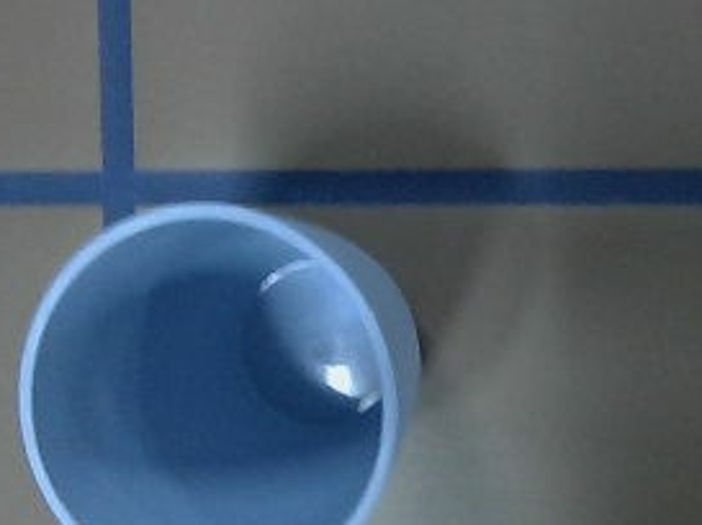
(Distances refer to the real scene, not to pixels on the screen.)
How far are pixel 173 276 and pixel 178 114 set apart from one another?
6.4cm

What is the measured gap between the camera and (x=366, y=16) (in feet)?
1.097

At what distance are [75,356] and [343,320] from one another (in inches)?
3.65

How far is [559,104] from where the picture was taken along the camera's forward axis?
0.325 metres

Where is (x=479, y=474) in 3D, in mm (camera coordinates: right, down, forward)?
(36, 60, 334)

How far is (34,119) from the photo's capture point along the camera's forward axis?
354 millimetres

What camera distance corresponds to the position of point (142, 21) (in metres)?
0.347

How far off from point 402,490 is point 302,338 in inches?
2.05

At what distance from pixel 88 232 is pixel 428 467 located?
0.393 feet

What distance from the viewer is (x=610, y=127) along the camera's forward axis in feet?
1.059

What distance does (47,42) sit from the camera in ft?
1.156

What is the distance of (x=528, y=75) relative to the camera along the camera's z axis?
1.071ft

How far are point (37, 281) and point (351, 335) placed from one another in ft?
0.311

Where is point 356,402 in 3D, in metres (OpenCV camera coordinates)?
(0.002, 0.040, 0.341)

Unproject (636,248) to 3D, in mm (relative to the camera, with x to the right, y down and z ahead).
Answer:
(78, -4, 323)

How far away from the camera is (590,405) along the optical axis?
1.073ft

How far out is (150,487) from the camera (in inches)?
11.00

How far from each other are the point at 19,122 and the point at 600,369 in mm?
182
